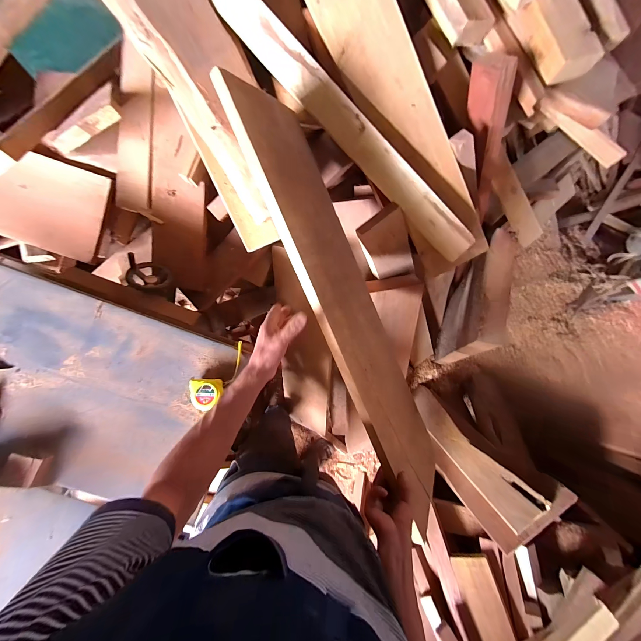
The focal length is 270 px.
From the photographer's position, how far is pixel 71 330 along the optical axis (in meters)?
0.60

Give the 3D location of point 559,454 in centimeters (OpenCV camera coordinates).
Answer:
(112.2, 62.7, 126.8)

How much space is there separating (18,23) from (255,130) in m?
1.29

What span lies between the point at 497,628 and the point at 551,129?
165.6 cm

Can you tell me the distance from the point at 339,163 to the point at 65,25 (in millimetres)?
1789

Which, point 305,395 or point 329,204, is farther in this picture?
point 305,395

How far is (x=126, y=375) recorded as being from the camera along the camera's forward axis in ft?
2.02

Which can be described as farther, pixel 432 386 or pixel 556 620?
pixel 432 386

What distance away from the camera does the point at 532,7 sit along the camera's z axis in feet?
2.10

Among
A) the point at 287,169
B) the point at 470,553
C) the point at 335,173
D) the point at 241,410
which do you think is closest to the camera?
the point at 241,410

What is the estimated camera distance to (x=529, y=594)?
858 mm

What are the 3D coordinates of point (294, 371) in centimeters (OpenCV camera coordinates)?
(-10.6, 21.2, 111.3)

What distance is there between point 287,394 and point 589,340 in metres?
1.37

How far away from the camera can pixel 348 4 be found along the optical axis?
2.055 feet

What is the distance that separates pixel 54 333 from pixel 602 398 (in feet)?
6.21

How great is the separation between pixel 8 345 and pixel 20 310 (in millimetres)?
82

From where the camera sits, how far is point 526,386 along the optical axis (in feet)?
4.40

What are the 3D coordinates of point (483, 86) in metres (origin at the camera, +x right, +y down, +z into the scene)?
(0.398, -0.572, 0.661)

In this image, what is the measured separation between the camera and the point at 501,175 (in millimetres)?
906

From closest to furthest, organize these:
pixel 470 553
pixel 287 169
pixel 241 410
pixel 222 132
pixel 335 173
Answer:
1. pixel 241 410
2. pixel 287 169
3. pixel 222 132
4. pixel 335 173
5. pixel 470 553

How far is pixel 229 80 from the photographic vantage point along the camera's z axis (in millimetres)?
499

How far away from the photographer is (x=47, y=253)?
0.98 m

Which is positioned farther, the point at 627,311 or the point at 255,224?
the point at 627,311
